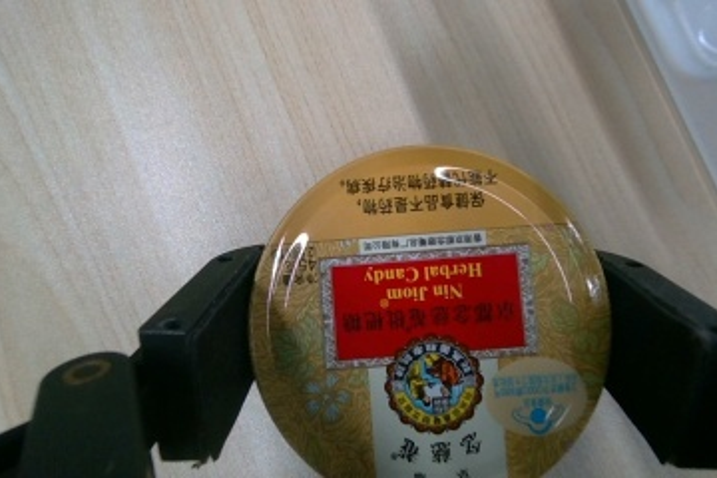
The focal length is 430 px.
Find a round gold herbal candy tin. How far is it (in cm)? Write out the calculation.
Pixel: (429, 323)
Endpoints: (251, 312), (608, 312)
Apparent span = 608 - 251 = 357 px
Physical span ~ 6.0 cm
Depth = focal length * physical span / apparent span = 430 * 6.0 / 357 = 7.2 cm
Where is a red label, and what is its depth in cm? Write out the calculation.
Pixel: (453, 295)
Endpoints: (333, 313), (519, 300)
Apparent span = sqrt((519 - 333)**2 + (313 - 300)**2) = 186 px
Physical span ~ 3.1 cm
Depth = focal length * physical span / apparent span = 430 * 3.1 / 186 = 7.2 cm
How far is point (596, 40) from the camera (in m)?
0.111
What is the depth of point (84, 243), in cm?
10.7
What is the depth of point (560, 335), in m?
0.071
